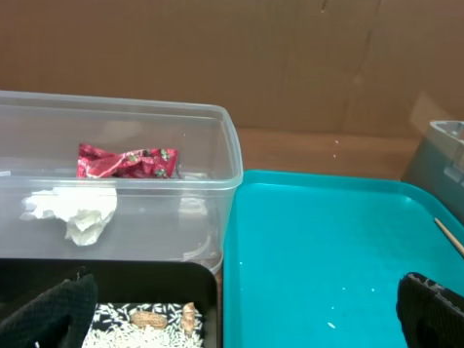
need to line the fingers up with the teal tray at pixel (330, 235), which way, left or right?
Right
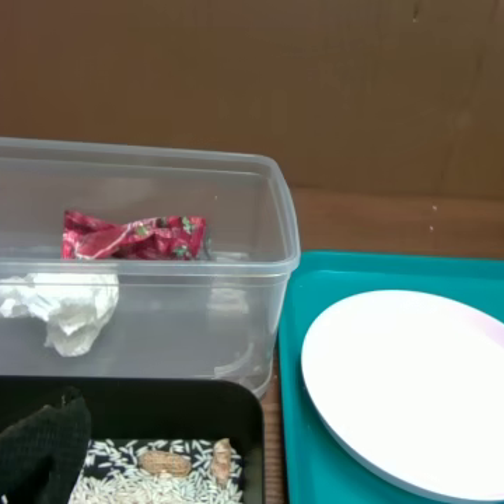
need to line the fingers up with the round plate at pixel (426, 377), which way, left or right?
Right
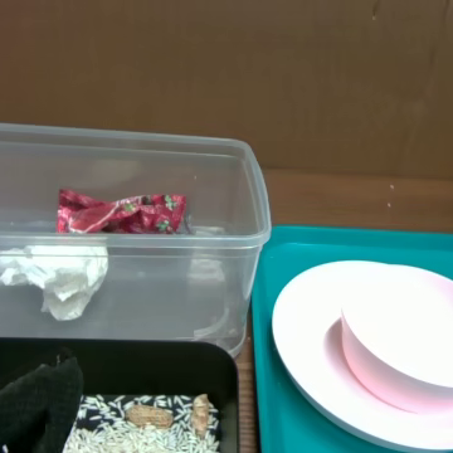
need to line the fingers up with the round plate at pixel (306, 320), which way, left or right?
Right
